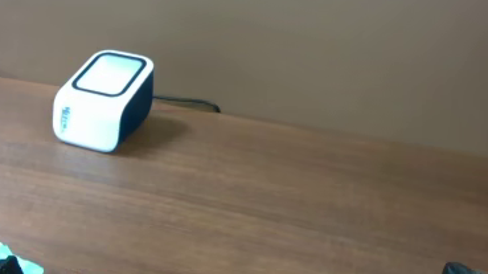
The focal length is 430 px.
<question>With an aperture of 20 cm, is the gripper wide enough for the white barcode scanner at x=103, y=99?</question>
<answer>Yes</answer>
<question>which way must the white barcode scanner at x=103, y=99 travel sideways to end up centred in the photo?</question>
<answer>Right</answer>
